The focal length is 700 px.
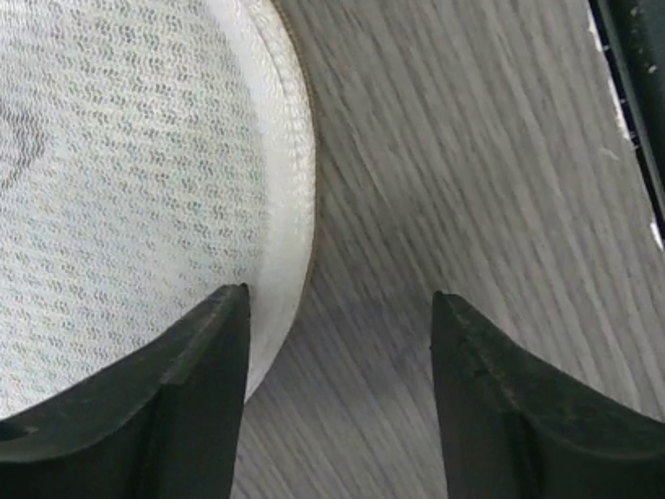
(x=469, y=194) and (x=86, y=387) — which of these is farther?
(x=469, y=194)

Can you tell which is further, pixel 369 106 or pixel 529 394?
pixel 369 106

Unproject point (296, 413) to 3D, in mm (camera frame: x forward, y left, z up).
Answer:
(171, 8, -39)

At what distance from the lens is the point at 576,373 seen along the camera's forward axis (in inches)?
6.39

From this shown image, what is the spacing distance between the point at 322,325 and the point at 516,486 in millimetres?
92

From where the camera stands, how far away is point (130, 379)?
0.308ft

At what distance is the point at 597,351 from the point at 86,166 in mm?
120

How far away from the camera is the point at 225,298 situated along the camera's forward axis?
0.134 m

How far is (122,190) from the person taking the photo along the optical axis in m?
0.150

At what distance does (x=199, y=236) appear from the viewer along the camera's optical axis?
153 mm

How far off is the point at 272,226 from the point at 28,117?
0.055 m

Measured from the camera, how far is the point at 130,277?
6.24 inches

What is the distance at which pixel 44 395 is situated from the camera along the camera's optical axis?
17.1 cm

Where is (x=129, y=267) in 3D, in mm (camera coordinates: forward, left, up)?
(158, 45, -4)

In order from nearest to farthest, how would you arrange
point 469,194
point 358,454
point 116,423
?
point 116,423, point 469,194, point 358,454

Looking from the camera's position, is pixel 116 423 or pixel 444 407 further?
pixel 444 407

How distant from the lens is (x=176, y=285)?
15.9 cm

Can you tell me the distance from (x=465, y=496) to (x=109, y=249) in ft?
0.309

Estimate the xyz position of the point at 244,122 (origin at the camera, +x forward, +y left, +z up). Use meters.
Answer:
(0.144, 0.018, 0.026)

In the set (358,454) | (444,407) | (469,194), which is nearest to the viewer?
(444,407)

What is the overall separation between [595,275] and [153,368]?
0.099 metres

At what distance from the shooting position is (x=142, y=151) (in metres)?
0.145

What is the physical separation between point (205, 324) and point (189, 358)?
1.6 cm
